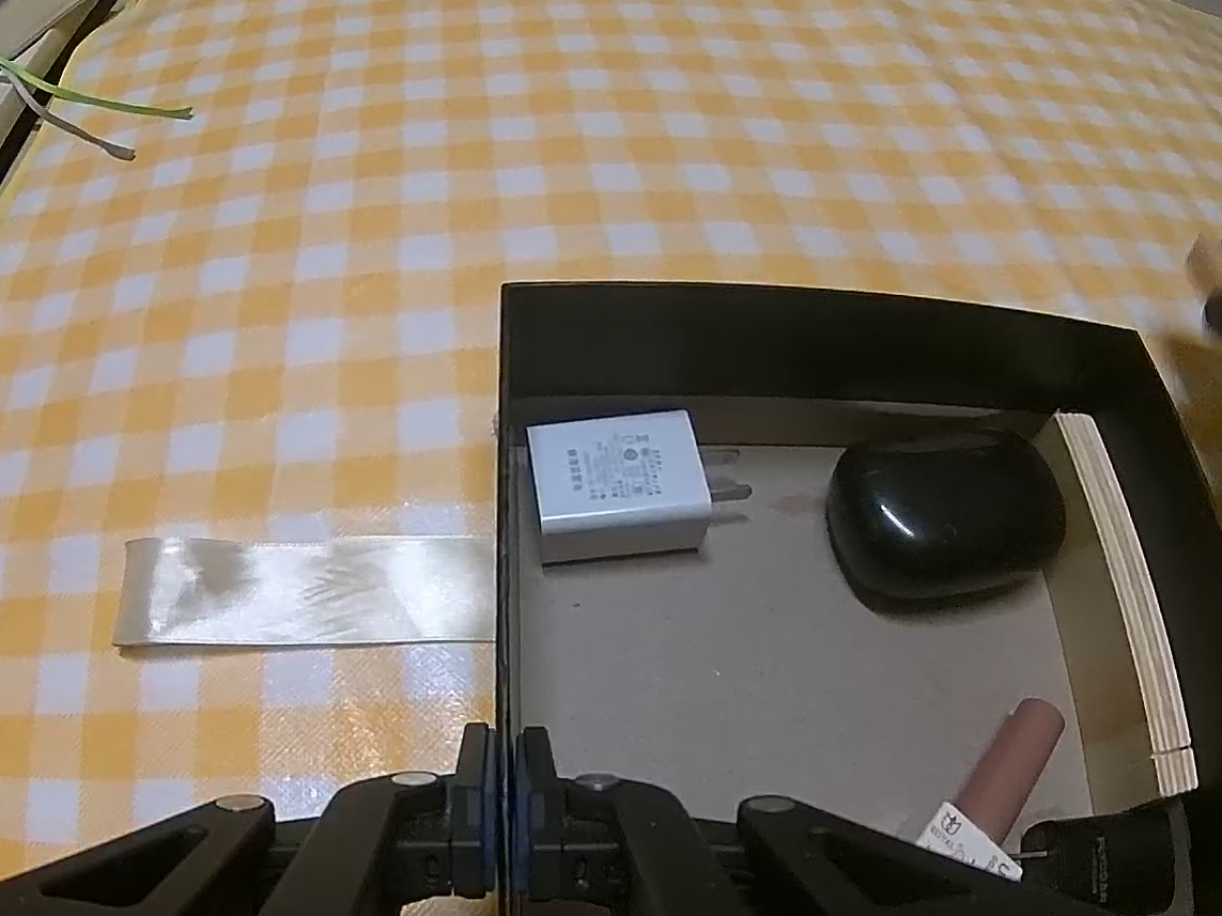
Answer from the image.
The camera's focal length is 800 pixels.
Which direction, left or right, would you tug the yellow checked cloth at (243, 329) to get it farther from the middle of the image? left
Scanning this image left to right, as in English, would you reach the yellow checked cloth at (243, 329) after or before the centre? before
